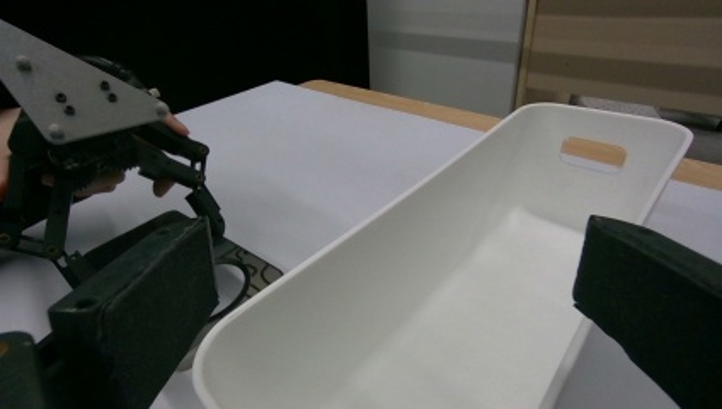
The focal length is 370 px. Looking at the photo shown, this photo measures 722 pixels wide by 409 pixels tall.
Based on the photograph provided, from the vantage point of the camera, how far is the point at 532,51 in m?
1.363

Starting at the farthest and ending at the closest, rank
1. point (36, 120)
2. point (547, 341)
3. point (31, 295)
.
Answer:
point (31, 295), point (547, 341), point (36, 120)

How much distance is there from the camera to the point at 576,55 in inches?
49.79

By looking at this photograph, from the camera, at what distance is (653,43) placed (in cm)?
110.5

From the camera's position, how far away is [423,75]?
5.579ft

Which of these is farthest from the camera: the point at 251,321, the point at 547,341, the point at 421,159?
the point at 421,159

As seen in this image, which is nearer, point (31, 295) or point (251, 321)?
point (251, 321)

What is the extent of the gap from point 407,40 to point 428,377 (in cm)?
171.1

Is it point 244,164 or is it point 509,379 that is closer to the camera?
point 509,379

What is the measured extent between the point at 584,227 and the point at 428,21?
152.0 cm

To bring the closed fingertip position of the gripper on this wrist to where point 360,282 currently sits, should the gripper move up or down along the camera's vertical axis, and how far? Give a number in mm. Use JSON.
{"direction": "down", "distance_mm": 29}

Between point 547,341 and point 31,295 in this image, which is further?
point 31,295

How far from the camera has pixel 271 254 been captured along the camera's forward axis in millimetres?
302

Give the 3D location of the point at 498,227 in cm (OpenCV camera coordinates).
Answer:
(10.9, 1.7, 29.1)

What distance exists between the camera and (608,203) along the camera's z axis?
0.861 ft

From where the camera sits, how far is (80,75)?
19.2cm

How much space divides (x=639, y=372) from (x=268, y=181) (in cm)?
34.5

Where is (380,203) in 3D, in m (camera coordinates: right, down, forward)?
(0.020, -0.002, 0.348)

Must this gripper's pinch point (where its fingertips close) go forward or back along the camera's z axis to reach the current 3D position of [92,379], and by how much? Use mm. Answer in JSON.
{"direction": "back", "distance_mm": 56}

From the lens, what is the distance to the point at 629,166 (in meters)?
0.243

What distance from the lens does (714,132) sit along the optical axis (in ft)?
5.084

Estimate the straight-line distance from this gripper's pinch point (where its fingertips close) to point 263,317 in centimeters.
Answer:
6.4

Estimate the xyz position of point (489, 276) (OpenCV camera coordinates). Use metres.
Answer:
(0.090, 0.049, 0.255)

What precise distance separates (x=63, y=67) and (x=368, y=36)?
1.804 meters

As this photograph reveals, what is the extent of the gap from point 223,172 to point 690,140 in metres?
0.411

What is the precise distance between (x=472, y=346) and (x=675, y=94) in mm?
1341

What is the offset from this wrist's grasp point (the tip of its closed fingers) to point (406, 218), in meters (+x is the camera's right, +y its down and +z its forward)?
(0.015, -0.001, 0.079)
